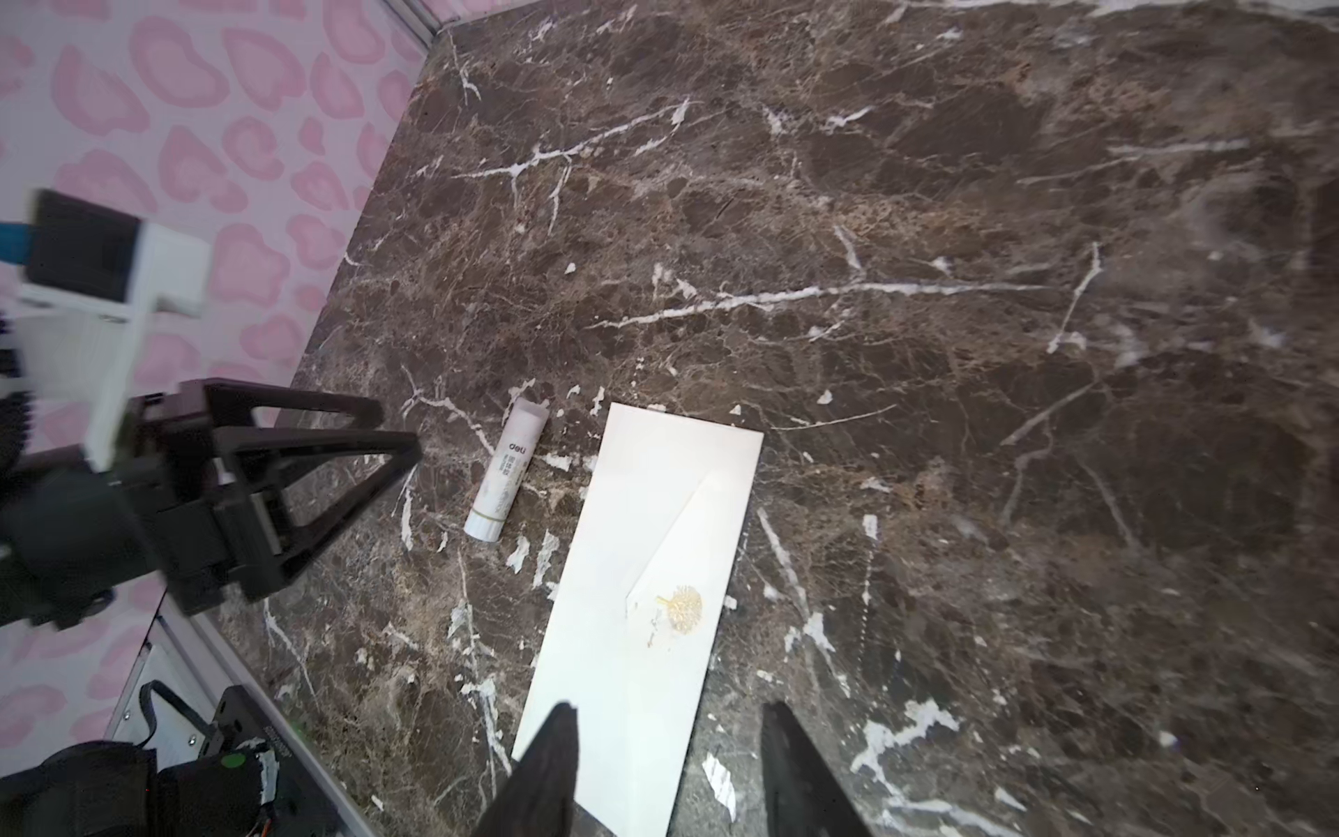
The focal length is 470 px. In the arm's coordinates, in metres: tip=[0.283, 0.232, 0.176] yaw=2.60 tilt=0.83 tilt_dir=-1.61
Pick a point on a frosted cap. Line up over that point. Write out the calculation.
Frosted cap: pixel (485, 530)
Spot straight below the gripper: (814, 596)
Offset right in the picture: about -0.217 m
Offset up in the picture: about 0.034 m
Picture right, in the arm's axes = (cos(yaw), sin(yaw)) = (cos(2.60), sin(2.60)) = (-0.857, 0.516)
Picture up, in the arm's axes = (-sin(yaw), cos(yaw)) = (-0.516, -0.857)
Move = offset right * picture right + offset up * picture up = -0.217 * (-0.857, 0.516) + 0.034 * (-0.516, -0.857) = (0.168, -0.141) m
Target = tip + move = (0.283, 0.232) + (0.168, -0.141) = (0.451, 0.091) m
Distance to move = sqrt(0.168^2 + (-0.141)^2) = 0.219 m
Lined up to begin with (within 0.02 m)? 0.219 >= 0.02, so no
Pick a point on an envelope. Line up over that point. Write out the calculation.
Envelope: pixel (625, 652)
Spot straight below the gripper: (814, 596)
Offset right in the picture: about -0.110 m
Offset up in the picture: about -0.033 m
Picture right, in the arm's axes = (cos(yaw), sin(yaw)) = (cos(2.60), sin(2.60)) = (-0.857, 0.516)
Picture up, in the arm's axes = (-sin(yaw), cos(yaw)) = (-0.516, -0.857)
Move = offset right * picture right + offset up * picture up = -0.110 * (-0.857, 0.516) + (-0.033) * (-0.516, -0.857) = (0.111, -0.028) m
Target = tip + move = (0.283, 0.232) + (0.111, -0.028) = (0.394, 0.204) m
Distance to move = sqrt(0.111^2 + (-0.028)^2) = 0.114 m
Lined up to begin with (within 0.02 m)? 0.114 >= 0.02, so no
